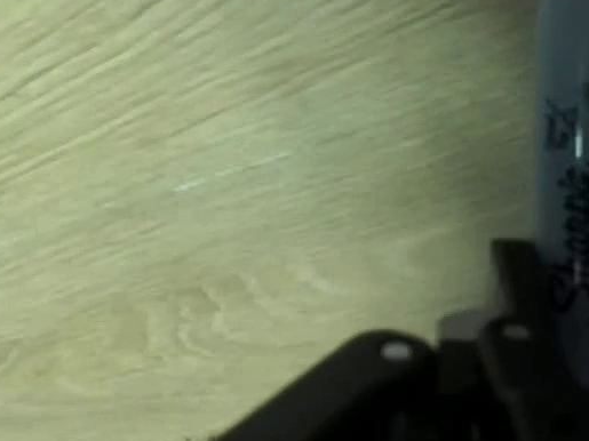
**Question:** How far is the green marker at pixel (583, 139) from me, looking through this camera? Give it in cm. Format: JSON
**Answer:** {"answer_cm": 15.3}

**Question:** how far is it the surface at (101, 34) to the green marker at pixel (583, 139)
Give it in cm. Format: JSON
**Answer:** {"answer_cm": 15.8}

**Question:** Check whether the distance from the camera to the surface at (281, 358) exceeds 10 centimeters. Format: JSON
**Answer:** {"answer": true}

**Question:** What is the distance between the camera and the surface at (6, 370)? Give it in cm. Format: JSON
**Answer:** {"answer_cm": 33.7}

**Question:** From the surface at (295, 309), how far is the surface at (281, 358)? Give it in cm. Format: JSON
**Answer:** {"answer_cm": 2.4}

